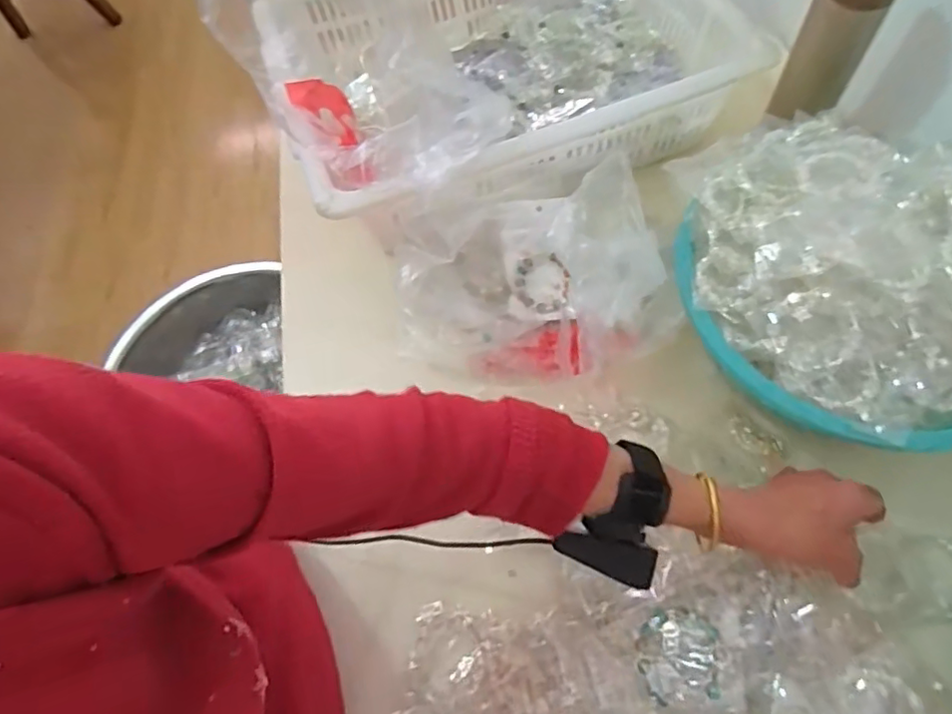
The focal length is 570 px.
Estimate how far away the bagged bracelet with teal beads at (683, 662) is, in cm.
39.6
